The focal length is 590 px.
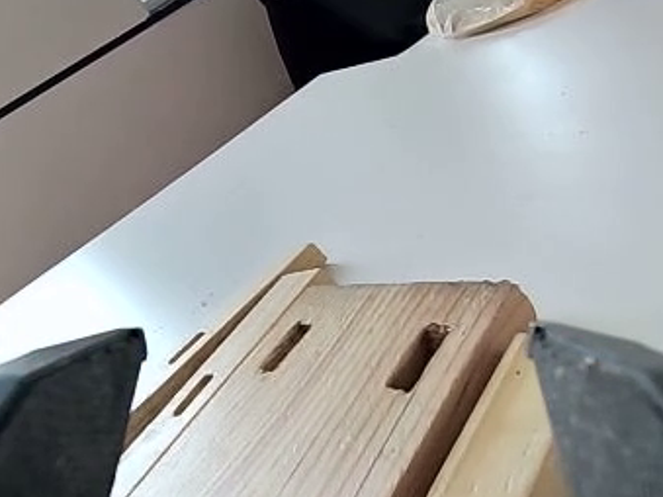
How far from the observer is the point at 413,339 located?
24.2cm

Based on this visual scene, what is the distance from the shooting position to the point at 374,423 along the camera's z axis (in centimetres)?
21.2

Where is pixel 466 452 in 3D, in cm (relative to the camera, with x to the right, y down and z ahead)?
(4.3, 6.5, 18.3)

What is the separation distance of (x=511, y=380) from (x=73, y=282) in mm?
608

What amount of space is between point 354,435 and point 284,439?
3.2cm

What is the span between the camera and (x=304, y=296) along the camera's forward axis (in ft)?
1.053

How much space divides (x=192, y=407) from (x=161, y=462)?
3.2 cm

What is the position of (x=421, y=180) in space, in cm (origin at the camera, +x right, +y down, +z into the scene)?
(6.6, -4.9, 44.1)

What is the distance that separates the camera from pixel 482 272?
0.991ft

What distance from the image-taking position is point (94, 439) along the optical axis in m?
0.084

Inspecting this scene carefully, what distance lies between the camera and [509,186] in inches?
14.37

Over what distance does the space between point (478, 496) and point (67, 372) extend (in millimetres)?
131

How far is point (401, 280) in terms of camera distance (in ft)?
1.107

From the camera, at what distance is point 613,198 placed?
0.300 metres

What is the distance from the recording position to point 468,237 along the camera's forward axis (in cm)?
34.1

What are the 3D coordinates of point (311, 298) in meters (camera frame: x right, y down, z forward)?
(-0.010, 0.027, 0.315)
